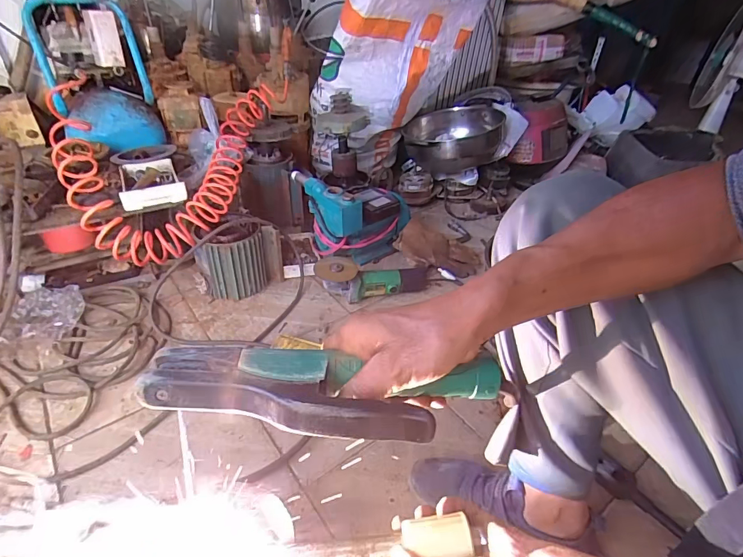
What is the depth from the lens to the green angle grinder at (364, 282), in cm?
99.9
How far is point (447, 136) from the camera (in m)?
1.26
